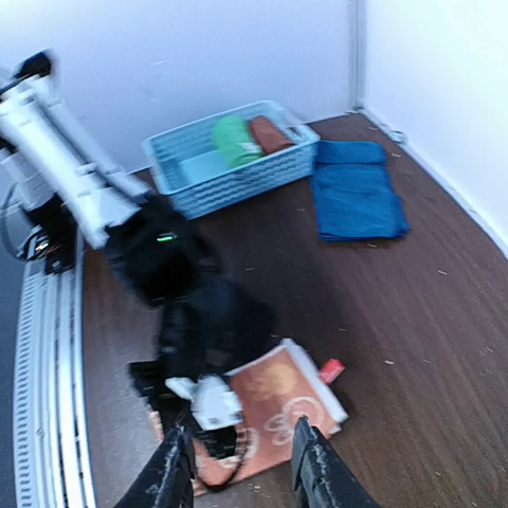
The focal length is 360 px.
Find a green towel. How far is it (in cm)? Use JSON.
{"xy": [231, 137], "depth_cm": 70.1}
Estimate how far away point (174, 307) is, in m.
0.312
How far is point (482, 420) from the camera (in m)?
0.341
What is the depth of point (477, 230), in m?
0.527
